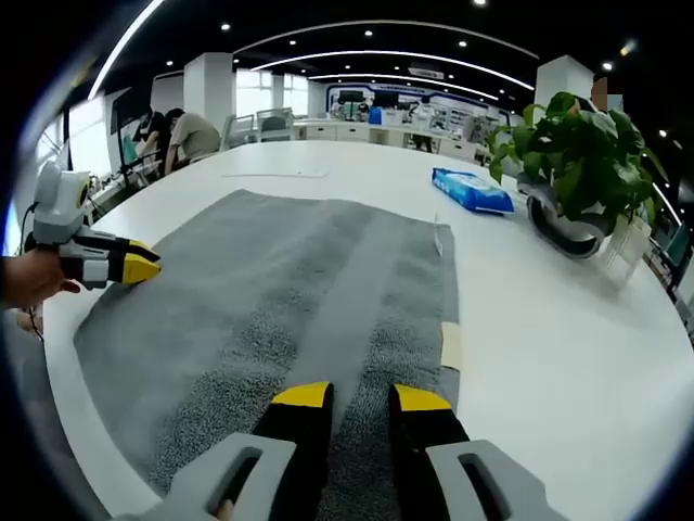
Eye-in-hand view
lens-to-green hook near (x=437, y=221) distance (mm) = green hook not found
the point at (x=308, y=129)-the point at (x=333, y=464) closer to camera = point at (x=333, y=464)
the blue packet distance to camera (mm) = 337
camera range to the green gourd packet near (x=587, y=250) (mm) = green gourd packet not found
the point at (x=356, y=105) camera depth (mm) = 4129
